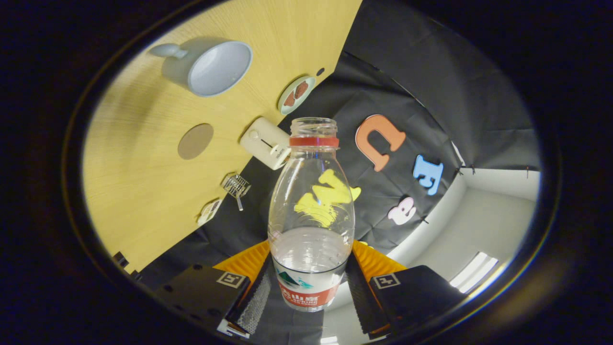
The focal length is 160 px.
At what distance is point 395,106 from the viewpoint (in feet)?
2.55

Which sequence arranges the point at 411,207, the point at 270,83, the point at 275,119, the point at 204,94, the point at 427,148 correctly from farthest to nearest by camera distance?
the point at 411,207, the point at 427,148, the point at 275,119, the point at 270,83, the point at 204,94

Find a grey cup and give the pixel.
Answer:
(210, 67)

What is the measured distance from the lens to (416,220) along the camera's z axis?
1096 mm

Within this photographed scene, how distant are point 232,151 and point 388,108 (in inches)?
35.03

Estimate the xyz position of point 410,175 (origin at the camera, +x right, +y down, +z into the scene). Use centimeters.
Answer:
(70.2, -2.3, 95.4)

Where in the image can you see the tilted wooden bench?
[143, 191]

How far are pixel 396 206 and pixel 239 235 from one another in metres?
1.15

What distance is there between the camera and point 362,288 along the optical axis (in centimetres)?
6.8

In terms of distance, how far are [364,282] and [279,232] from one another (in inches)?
2.60

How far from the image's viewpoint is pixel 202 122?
9.91 inches

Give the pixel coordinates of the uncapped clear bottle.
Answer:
(310, 211)

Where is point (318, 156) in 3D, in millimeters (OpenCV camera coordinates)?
(4, -15, 94)

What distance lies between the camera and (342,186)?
0.314ft

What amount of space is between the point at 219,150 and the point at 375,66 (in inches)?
39.74

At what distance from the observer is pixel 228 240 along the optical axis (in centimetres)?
95.3

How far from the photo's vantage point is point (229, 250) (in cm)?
98.4

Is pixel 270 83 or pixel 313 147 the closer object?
pixel 313 147

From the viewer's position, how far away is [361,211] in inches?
39.02

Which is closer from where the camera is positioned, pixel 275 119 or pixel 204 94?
pixel 204 94
